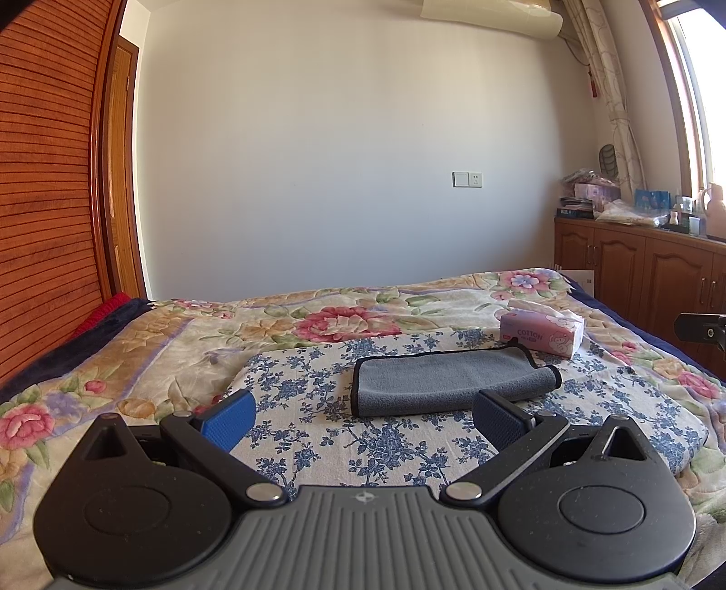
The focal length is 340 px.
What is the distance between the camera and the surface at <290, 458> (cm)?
34.5 centimetres
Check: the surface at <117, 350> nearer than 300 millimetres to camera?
no
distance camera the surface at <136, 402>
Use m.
0.475 metres
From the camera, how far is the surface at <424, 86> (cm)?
152.6 centimetres
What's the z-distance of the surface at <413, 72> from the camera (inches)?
58.8 inches
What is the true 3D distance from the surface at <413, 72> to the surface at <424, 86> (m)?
0.109 metres
